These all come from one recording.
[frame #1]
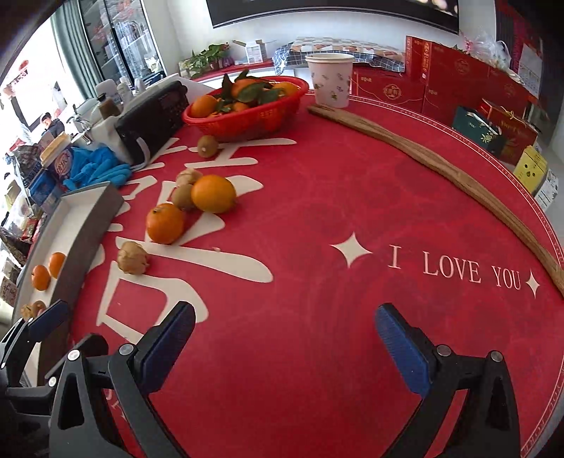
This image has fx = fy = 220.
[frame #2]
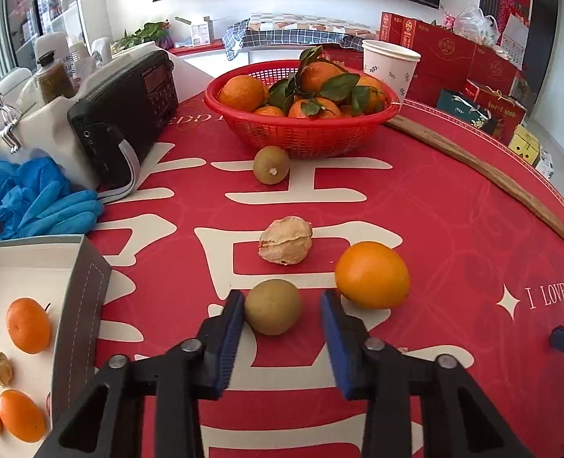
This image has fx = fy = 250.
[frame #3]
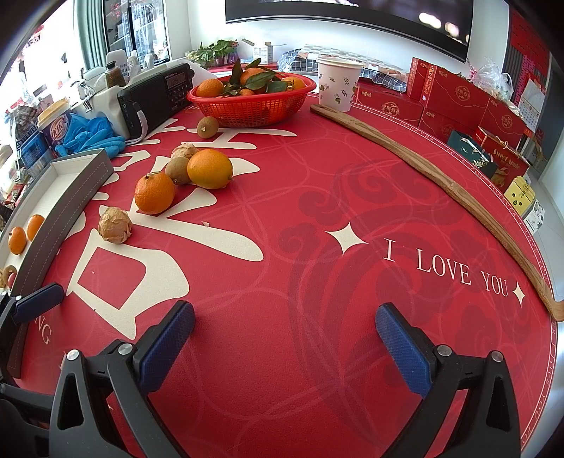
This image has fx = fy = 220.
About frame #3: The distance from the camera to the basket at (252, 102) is 193 millimeters.
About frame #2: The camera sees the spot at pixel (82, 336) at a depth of 93 millimeters.
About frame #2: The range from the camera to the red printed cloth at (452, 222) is 159 millimeters.
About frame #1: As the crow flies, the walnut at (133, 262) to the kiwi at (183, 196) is 72 millimeters.
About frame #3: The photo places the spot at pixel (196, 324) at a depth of 107 millimeters.
